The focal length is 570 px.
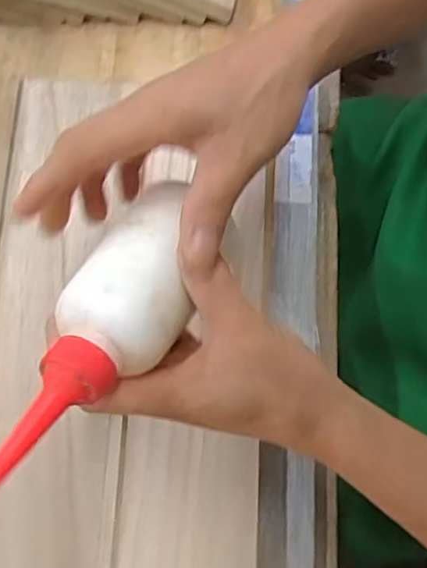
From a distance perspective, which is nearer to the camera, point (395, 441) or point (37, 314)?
point (395, 441)

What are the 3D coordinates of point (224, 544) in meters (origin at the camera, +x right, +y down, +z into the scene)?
(0.009, 0.153, 0.362)

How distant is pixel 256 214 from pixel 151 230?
14.0 cm

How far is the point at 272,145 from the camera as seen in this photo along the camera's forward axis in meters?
0.258

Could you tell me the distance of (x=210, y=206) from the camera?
0.252 metres

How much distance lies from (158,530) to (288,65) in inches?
10.82

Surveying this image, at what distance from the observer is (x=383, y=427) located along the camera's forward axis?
0.287 m

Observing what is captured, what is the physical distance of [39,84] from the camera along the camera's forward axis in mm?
424

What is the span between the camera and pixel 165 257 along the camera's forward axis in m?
0.272

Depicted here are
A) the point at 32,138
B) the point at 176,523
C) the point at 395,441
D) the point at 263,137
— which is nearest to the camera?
the point at 263,137

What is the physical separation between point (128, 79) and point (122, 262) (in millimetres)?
209

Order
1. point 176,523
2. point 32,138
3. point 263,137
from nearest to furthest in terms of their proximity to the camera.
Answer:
point 263,137 < point 176,523 < point 32,138

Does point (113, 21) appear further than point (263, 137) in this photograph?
Yes

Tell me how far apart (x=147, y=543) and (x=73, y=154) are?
0.233 metres

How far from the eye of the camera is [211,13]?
16.34 inches

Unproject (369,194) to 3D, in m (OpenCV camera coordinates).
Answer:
(0.130, -0.075, 0.457)

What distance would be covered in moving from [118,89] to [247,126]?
20.2 centimetres

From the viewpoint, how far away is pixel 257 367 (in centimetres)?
26.6

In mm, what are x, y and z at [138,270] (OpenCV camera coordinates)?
(-33, -7, 266)

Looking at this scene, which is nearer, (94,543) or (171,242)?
(171,242)

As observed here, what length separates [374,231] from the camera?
1.522 feet

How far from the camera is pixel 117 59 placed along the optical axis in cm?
42.8

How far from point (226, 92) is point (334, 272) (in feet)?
0.614
